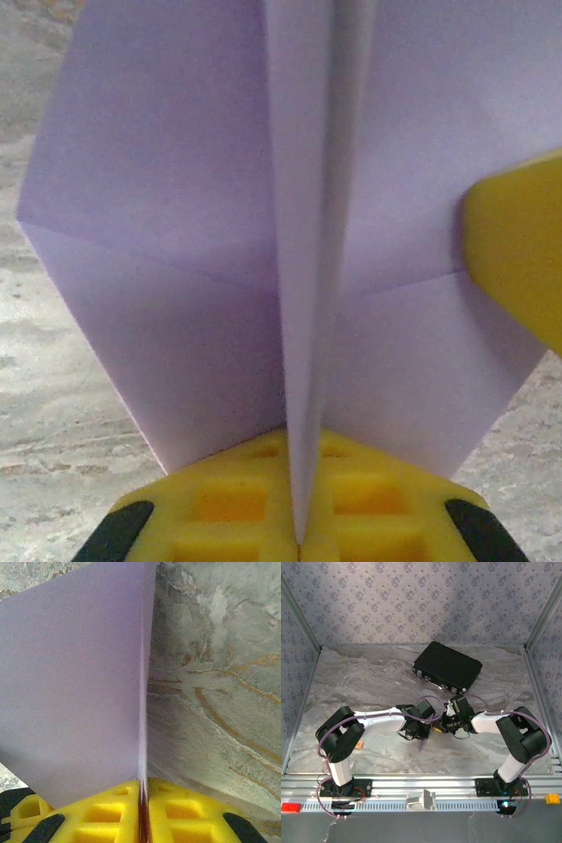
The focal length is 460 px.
Operator: How much space is there between your fingertips and the paper plane at pixel (173, 222)?
Robot: 52 millimeters
